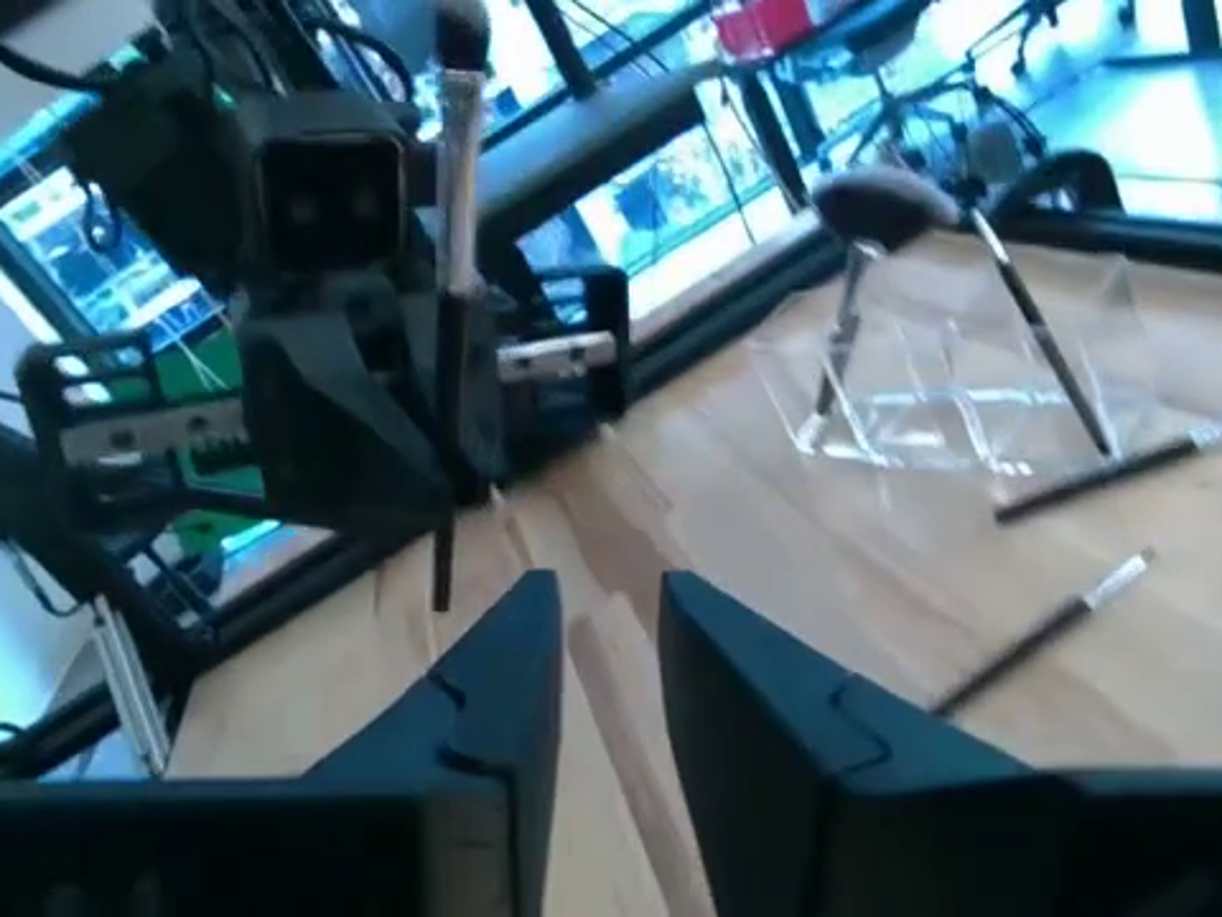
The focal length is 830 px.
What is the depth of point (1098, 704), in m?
0.290
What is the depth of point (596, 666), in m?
0.449
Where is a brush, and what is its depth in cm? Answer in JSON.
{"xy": [462, 141], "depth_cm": 13.8}
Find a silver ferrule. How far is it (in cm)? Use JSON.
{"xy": [462, 85], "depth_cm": 13.4}
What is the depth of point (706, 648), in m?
0.085
